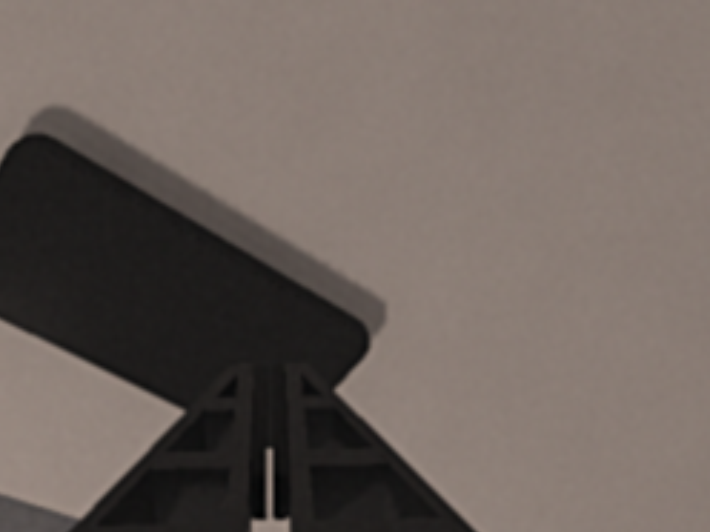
<question>The phone @ (135,281) or the spot at pixel (582,293), farther from camera?
a: the spot at pixel (582,293)
b: the phone @ (135,281)</question>
<answer>a</answer>
<question>Is the spot at pixel (488,318) in excess of 40 cm from the lens?
a: Yes
b: No</question>
<answer>b</answer>
<question>How far does the spot at pixel (95,453) lie from the point of view of this shot?
a: 10.7 cm
b: 23.1 cm</question>
<answer>b</answer>
